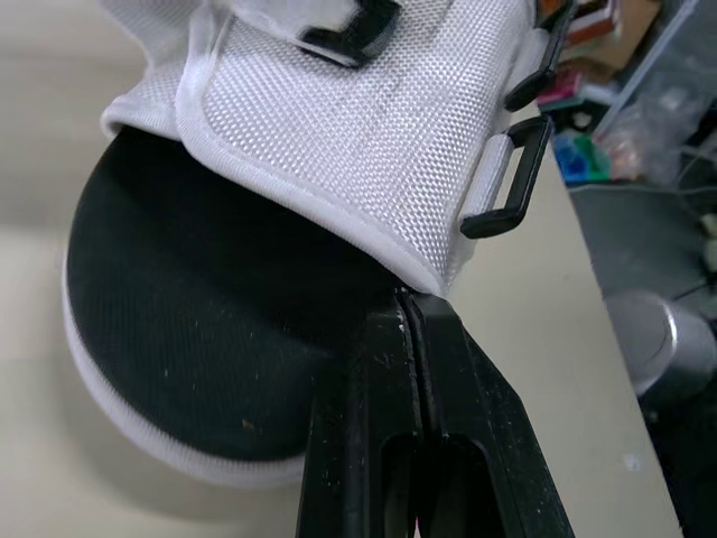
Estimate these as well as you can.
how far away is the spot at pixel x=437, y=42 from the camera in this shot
11.0cm
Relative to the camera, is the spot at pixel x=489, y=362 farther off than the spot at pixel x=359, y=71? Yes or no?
no
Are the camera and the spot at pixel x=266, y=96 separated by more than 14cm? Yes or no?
no
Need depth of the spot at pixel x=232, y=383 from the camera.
9.0cm
